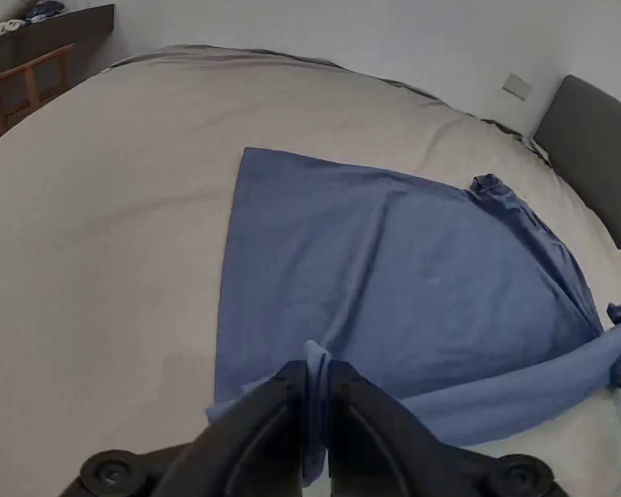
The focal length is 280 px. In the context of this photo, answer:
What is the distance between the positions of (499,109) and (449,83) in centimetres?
33.2

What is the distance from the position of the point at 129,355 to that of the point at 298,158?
0.355 metres

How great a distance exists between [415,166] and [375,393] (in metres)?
0.509

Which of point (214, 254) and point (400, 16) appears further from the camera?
point (400, 16)

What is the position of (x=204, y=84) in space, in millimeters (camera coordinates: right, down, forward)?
(-276, -422, 607)

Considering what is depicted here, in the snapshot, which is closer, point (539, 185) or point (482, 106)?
point (539, 185)

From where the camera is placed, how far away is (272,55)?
3.190 ft

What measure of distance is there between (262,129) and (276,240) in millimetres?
280

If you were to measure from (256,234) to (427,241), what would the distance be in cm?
22.6

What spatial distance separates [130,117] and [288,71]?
0.584m

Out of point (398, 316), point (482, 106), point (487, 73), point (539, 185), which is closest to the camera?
point (398, 316)

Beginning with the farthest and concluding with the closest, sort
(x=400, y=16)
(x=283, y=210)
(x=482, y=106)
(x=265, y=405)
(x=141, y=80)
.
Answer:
(x=482, y=106) → (x=400, y=16) → (x=141, y=80) → (x=283, y=210) → (x=265, y=405)

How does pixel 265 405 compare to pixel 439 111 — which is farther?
pixel 439 111

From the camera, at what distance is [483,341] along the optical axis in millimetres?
266

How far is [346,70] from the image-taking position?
1033mm

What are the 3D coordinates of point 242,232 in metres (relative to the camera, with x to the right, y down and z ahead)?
(-0.075, -0.017, 0.299)

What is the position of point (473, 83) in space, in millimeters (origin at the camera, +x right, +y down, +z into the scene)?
(783, -794, 1036)

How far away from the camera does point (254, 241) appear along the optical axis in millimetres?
295

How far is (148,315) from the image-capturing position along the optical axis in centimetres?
21.5

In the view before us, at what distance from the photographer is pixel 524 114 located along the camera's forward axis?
3.586ft

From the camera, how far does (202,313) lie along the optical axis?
0.229 meters

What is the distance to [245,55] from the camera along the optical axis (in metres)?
0.903

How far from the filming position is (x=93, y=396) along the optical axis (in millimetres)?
156
